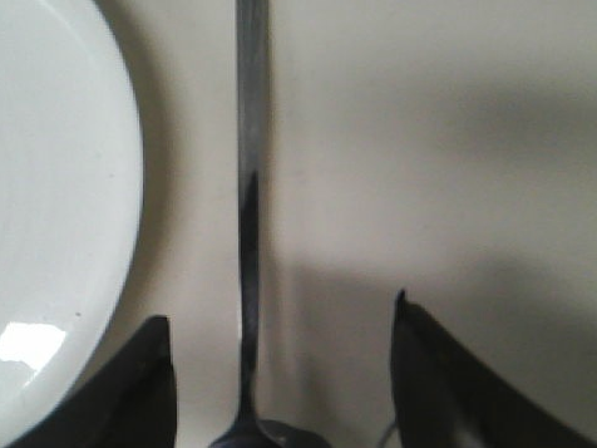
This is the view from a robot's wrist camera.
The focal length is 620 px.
How far is it from point x=465, y=83 over to point x=258, y=67? Use millimeters. Reply in plain English.
Somewhere around 60mm.
Judge whether point x=465, y=83 lies more than 300mm away from the camera. Yes or no?
no
distance camera point x=250, y=419
Use millimeters. Reply in plain English.
The depth is 174mm.
What's the z-distance of point x=256, y=428 from the camera? Use millimeters. Reply in plain English.
173mm from the camera.
Estimate, in the real 3D scene, the distance from point x=250, y=419 to point x=348, y=188. Use millimeters. Reply in plain English.
I'd say 70mm.
Length of the straight line joining point x=556, y=338 and point x=256, y=428? Use millimeters. Reply in plain English.
About 84mm.
i need the depth for point x=258, y=67
Use millimeters. Reply in plain English.
Somewhere near 183mm.
